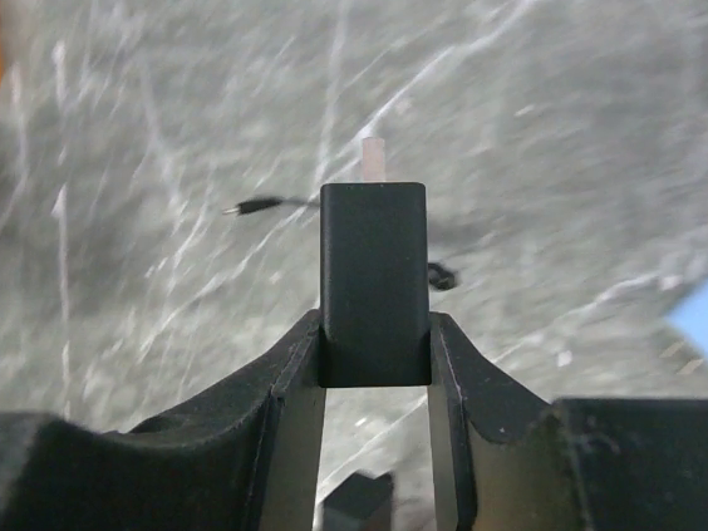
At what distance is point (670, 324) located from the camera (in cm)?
29.7

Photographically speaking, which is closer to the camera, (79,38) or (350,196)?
(350,196)

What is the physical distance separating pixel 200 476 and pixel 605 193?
1.029 feet

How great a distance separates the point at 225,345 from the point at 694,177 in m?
0.310

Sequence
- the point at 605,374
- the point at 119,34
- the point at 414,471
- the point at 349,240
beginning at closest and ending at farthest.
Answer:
the point at 349,240, the point at 605,374, the point at 414,471, the point at 119,34

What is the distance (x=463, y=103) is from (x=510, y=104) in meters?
0.029

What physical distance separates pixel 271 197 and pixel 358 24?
5.16 inches

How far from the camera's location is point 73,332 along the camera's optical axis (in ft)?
1.321

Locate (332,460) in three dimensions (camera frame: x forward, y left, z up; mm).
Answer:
(344, 13, -121)

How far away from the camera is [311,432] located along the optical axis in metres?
0.117

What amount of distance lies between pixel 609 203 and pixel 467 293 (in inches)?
3.94

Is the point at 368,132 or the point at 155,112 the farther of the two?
the point at 155,112

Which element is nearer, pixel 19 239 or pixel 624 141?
pixel 624 141

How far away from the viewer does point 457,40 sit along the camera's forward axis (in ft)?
1.135

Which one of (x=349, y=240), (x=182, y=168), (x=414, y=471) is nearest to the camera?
(x=349, y=240)

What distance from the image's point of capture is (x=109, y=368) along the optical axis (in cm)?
39.2

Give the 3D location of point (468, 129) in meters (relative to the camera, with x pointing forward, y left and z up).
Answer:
(0.339, -0.073, 0.086)

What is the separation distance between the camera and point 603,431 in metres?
0.032

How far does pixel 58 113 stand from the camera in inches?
16.72

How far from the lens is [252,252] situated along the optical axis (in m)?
0.371

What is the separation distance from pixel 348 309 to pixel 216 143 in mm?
288

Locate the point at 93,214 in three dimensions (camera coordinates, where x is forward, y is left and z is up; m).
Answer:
(0.408, 0.186, 0.037)

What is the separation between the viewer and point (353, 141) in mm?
359
